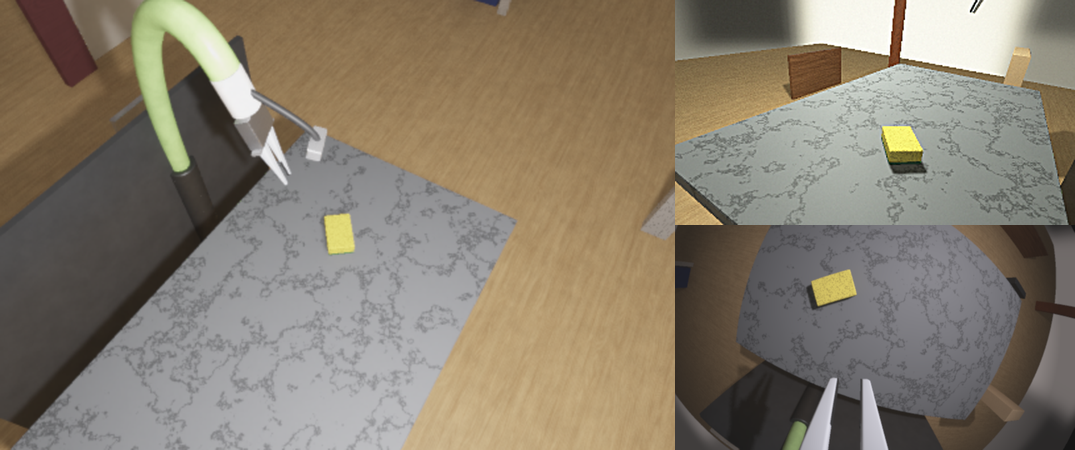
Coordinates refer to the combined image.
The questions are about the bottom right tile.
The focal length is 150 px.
I need to point straight at the sponge located at column 834, row 288. How much left/right, how much up/down? In metres, please. Tell me briefly.
0.060 m to the left and 0.012 m up, roughly.

Forward distance along the tool axis, fingertips to the sponge located at column 834, row 288? In metres, please. Tell me briefly.
Approx. 0.261 m.

